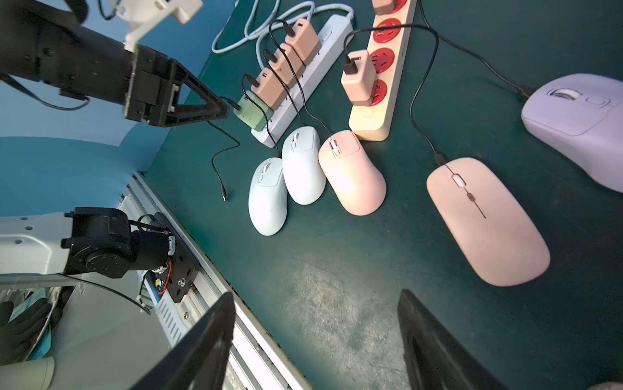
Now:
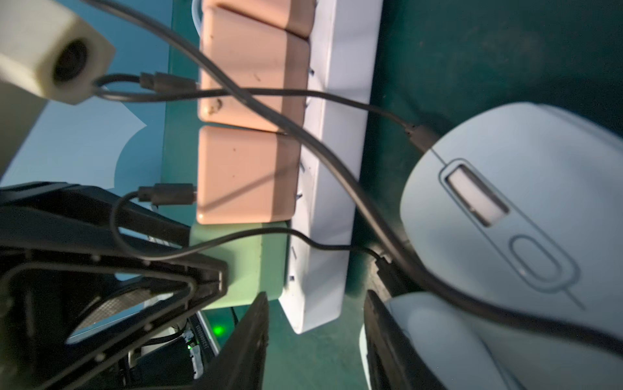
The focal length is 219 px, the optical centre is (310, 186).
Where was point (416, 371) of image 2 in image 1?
on the gripper
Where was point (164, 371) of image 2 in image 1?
[152, 245]
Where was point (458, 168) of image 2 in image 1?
moved
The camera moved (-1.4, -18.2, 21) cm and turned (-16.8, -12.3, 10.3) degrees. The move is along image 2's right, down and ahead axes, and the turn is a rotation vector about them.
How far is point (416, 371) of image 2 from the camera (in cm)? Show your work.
In image 1: it moves with the camera, so can't triangulate
Depth ≈ 5.7 cm
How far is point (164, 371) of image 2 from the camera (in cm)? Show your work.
In image 1: (152, 245)
Lens distortion: small, but non-square pixels can throw off triangulation
Depth ≈ 24.9 cm
